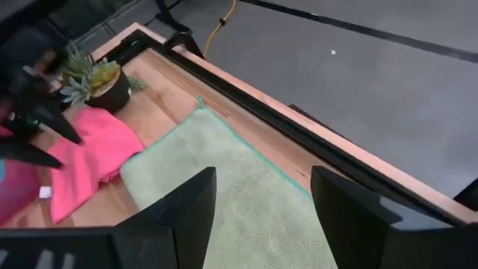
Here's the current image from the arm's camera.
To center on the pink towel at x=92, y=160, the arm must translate left.
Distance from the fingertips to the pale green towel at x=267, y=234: 20.6 cm.
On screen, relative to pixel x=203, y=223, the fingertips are higher.
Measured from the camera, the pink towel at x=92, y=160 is 41.8 cm away.
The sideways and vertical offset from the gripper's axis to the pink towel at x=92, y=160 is 27.4 cm left and 13.2 cm down.
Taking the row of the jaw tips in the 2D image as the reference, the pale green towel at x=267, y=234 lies below it.
